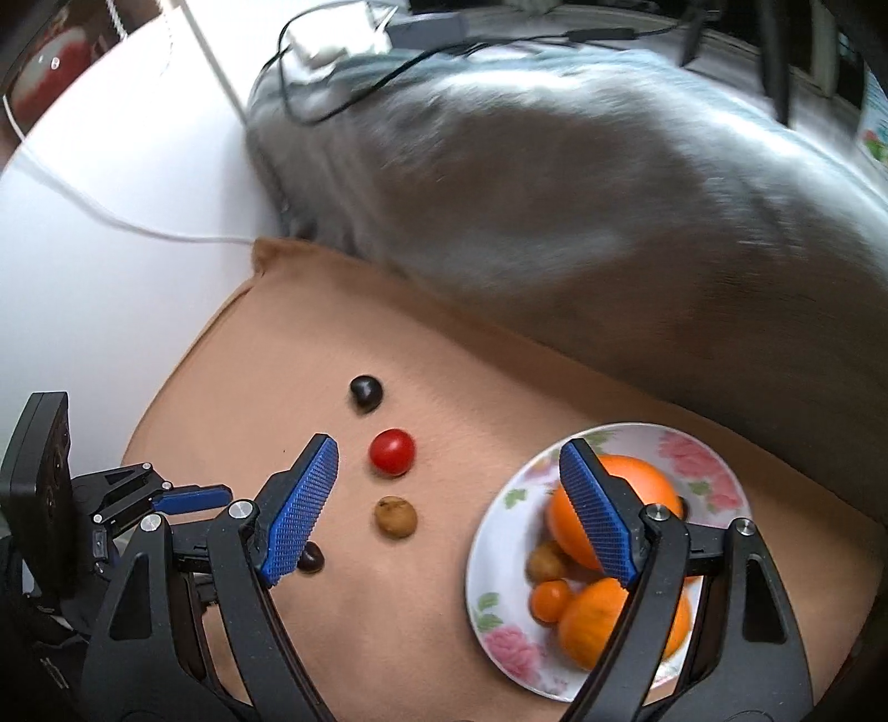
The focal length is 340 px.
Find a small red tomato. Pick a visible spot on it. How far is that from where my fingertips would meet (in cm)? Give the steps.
Where the fingertips would meet: at (449, 444), depth ≈ 12.9 cm
Small red tomato: at (393, 450), depth ≈ 22.3 cm
Ahead = object depth − fingertip depth = 22.3 − 12.9 = 9.4 cm
Right of the fingertips ≈ -3.7 cm
Down from the fingertips ≈ 3.1 cm
Straight-line distance = √(ahead² + right² + down²) = √(9.4² + (-3.7)² + 3.1²) = 10.6 cm
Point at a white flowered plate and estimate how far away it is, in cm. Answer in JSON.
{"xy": [498, 602], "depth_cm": 15.8}
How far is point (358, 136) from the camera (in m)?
0.18
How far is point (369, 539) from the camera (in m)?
0.21
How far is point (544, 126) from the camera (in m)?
0.12
